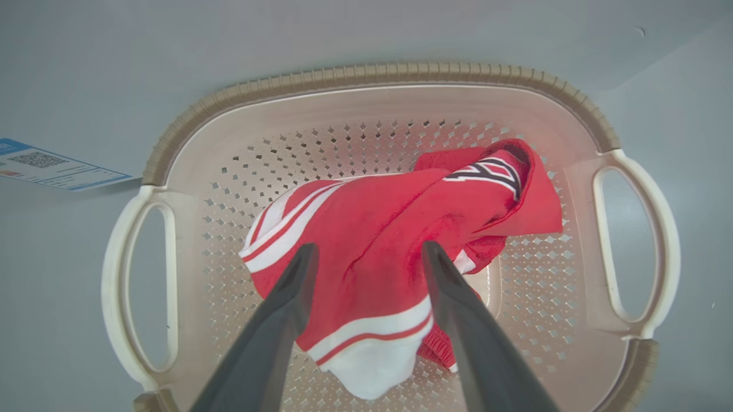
1. is pixel (x=528, y=351) further away than 93 millimetres from cam
yep
2. In this picture, how far from the camera is the basket near (x=366, y=78)? No need to be exact. Reply in plain English.
About 154 millimetres from the camera.
3. Camera-to-pixel (x=490, y=206) range? No need to be exact. Reply in plain English.
Depth: 125 millimetres.
4. Taking depth into account, what's the distance between pixel (x=540, y=106) and the basket near (x=366, y=78)? No need to be exact. Reply in plain English.
Close to 102 millimetres.
5. What's the as-the-crow-flies distance from pixel (x=474, y=64) to pixel (x=528, y=351)? No need to be exact. Reply in plain English.
Approximately 180 millimetres.
